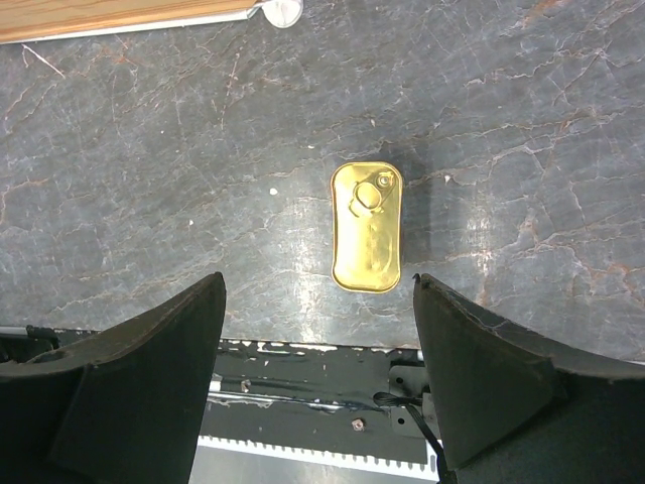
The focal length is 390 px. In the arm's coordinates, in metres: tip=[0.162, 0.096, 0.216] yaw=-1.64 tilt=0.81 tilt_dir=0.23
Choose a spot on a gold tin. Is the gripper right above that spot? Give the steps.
Gold tin: pixel (366, 189)
Spot straight below the gripper: (382, 240)
Error right in the picture ≈ -0.013 m
Error up in the picture ≈ 0.039 m
Picture right, in the arm's axes = (cos(yaw), sin(yaw)) = (cos(-1.64), sin(-1.64)) = (-0.069, -0.998)
Picture up, in the arm's axes = (-sin(yaw), cos(yaw)) = (0.998, -0.069)
Move = error right · picture right + error up · picture up = -0.013 · (-0.069, -0.998) + 0.039 · (0.998, -0.069) = (0.040, 0.010) m
Target = tip + move = (0.162, 0.096) + (0.040, 0.010) = (0.202, 0.106) m
Length of the move = √(0.040² + 0.010²) = 0.041 m
Lined up (within 0.02 m)? 0.041 ≥ 0.02, so no
